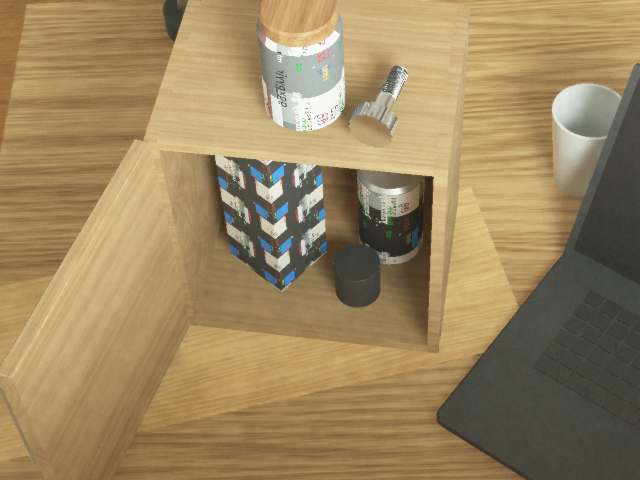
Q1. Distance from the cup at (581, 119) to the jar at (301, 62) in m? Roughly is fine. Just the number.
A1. 0.5

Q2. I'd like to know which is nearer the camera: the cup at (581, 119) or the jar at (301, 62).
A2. jar

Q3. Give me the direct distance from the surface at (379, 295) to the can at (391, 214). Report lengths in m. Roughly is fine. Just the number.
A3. 0.1

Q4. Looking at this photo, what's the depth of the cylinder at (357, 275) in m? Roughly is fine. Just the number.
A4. 1.3

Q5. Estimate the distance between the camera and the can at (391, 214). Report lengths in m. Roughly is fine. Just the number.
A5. 1.3

